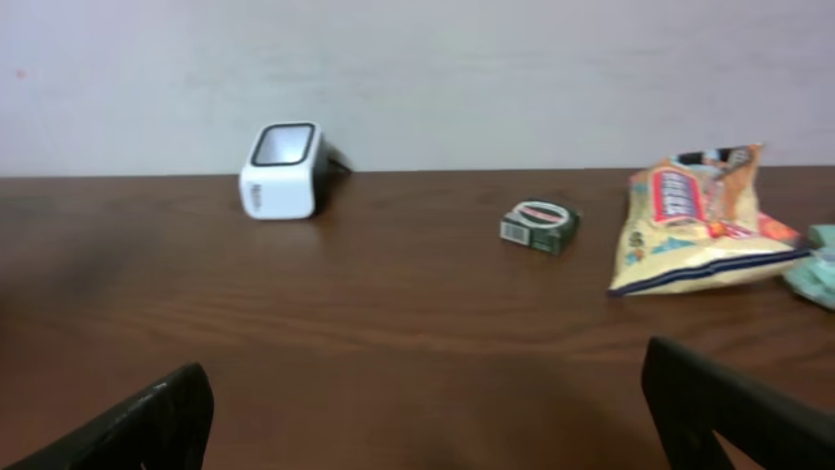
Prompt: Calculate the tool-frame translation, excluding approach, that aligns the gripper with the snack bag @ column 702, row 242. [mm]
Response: Right by 231 mm and down by 76 mm

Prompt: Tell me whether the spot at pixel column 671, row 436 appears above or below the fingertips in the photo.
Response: Below

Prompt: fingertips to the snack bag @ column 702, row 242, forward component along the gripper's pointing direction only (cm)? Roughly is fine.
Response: 24 cm

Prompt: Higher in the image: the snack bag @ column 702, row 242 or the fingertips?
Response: The snack bag @ column 702, row 242

